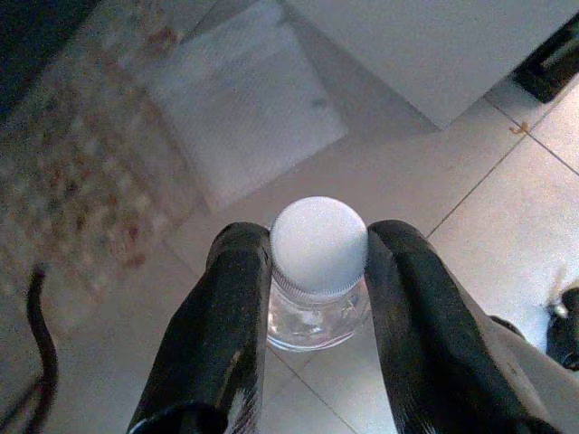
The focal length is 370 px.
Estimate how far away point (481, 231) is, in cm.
62.4
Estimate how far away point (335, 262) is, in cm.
9.4
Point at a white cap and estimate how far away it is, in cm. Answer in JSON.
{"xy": [319, 241], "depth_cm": 9.5}
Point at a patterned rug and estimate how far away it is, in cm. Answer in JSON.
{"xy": [81, 180], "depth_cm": 73.8}
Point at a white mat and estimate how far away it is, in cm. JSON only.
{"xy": [243, 99], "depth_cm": 68.2}
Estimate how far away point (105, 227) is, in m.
0.726
